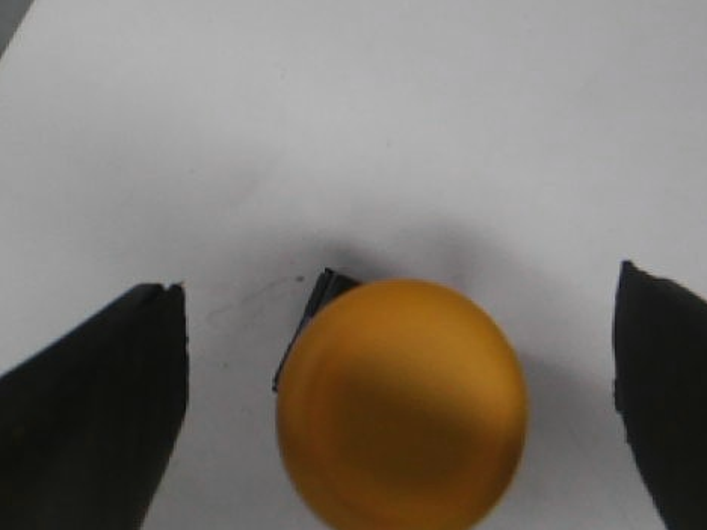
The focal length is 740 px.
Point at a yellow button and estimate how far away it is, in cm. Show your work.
Location: (404, 391)
Opposite edges: (277, 414), (526, 414)
Apparent size = 526 - 277 = 249 px
True size: about 3.9 cm
Distance from the camera = focal length * true size / apparent size = 740 * 3.9 / 249 = 11.6 cm
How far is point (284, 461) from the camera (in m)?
0.113
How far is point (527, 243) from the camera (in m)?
0.195
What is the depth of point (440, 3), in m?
0.203
